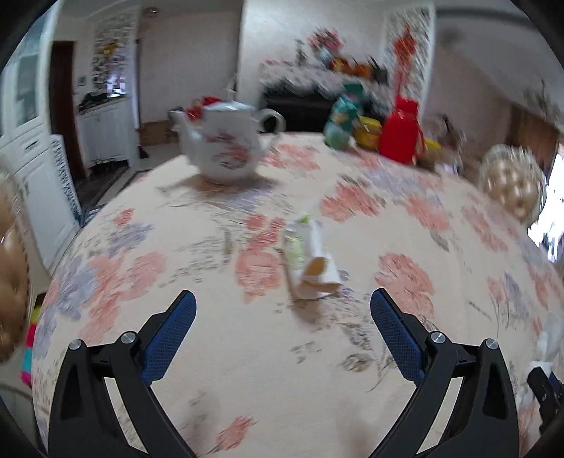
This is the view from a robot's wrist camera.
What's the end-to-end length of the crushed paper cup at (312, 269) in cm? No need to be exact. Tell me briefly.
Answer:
9cm.
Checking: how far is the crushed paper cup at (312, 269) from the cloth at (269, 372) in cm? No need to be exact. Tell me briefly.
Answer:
The distance is about 9cm.
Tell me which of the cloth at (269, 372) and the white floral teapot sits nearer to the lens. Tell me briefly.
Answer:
The cloth, by the look of it.
